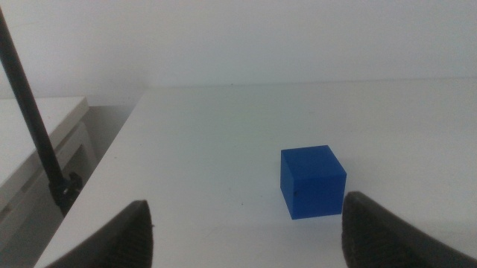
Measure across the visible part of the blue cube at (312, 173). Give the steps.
Real size ≈ 6.8 cm
Endpoints: (309, 147), (317, 215)
Size in the image = √((317 - 309)² + (215 - 147)²) = 68 px
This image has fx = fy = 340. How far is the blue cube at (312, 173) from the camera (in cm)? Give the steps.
Depth = focal length · real size / size in the image = 340 · 6.8 / 68 = 34.0 cm
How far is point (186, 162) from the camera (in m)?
0.431
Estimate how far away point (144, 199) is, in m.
0.374
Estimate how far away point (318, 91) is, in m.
0.600
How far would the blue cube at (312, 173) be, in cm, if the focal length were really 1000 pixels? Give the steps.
Depth = focal length · real size / size in the image = 1000 · 6.8 / 68 = 100.0 cm
